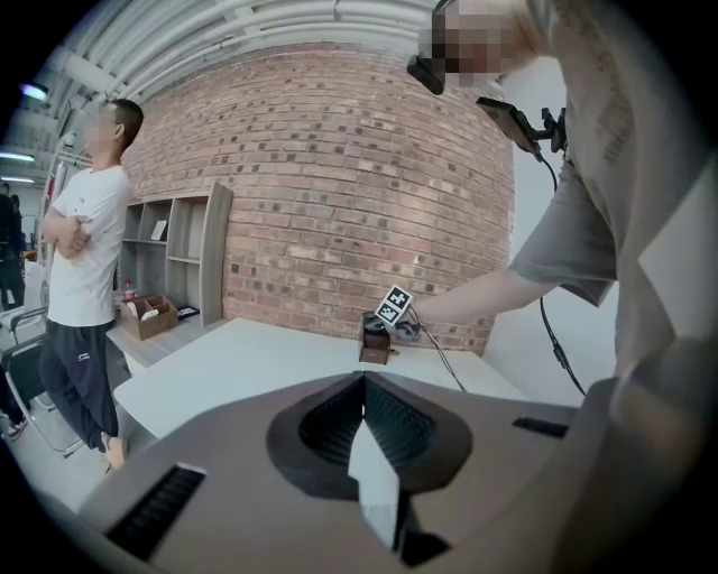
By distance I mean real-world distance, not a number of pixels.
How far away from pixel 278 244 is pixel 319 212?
0.721 ft

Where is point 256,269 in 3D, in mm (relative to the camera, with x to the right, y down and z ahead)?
(-458, -85, 684)

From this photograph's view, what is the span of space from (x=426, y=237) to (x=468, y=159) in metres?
0.48

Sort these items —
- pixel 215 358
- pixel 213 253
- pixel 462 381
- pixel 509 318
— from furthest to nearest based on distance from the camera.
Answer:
pixel 509 318 → pixel 213 253 → pixel 462 381 → pixel 215 358

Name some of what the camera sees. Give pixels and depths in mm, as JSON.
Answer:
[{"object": "small brown box", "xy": [375, 341], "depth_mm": 596}]

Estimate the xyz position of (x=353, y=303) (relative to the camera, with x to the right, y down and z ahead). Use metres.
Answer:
(-0.024, 0.063, 0.724)

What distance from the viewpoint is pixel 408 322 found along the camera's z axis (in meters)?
0.49

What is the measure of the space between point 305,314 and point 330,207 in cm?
46.8

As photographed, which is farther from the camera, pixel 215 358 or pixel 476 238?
pixel 476 238

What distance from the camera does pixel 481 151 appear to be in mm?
621

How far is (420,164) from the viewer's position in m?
0.63

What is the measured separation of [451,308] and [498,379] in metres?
0.50

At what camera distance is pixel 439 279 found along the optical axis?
2.367ft

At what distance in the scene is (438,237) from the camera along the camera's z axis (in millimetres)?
690

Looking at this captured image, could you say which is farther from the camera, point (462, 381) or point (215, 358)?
point (462, 381)

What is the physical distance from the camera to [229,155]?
58.3 centimetres

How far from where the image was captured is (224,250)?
26.03 inches

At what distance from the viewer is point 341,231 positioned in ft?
2.21
